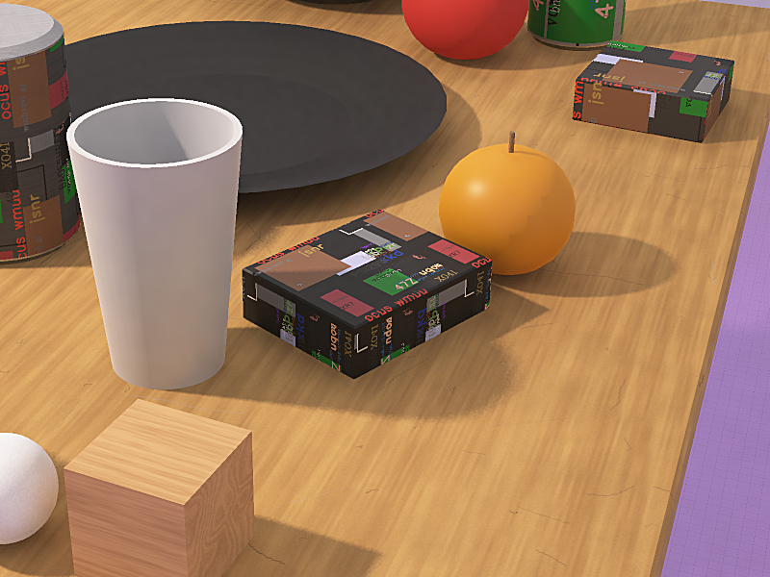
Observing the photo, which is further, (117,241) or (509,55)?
(509,55)

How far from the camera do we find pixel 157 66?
0.927 metres

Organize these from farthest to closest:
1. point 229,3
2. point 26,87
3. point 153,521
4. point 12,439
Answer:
point 229,3
point 26,87
point 12,439
point 153,521

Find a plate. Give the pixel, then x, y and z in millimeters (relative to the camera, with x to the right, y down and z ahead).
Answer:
(274, 91), at (-68, -122, 905)

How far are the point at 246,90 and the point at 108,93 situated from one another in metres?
0.084

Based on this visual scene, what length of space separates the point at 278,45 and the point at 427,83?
121mm

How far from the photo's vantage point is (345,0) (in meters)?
1.054

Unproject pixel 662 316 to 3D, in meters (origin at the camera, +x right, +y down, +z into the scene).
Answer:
(0.129, 0.013, 0.682)

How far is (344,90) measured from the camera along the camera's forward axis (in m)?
0.903

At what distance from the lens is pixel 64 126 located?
0.704 meters

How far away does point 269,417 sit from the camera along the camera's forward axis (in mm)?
603

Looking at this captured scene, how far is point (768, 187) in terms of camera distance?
227.5cm

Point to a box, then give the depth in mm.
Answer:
(654, 90), 857 mm

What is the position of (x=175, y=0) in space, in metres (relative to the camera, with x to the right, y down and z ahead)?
(-0.153, -0.210, 1.067)

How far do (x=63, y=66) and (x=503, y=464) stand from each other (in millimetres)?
289

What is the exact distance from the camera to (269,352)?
2.125 feet

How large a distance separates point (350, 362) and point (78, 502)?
0.162 metres

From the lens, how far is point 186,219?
22.65 inches

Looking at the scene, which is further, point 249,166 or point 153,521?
point 249,166
